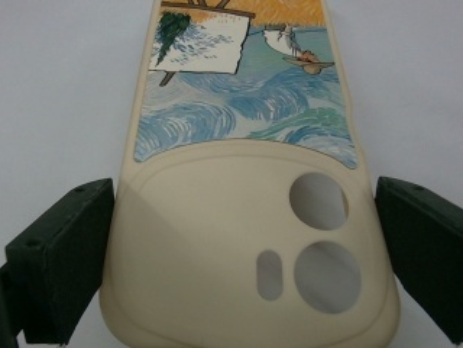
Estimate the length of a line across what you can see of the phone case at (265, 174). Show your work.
Real size: about 6.8 cm
Endpoints: (120, 174), (368, 174)
Size in pixels = 368 - 120 = 248 px
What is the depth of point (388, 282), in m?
0.077
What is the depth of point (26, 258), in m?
0.056
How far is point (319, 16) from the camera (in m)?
0.126
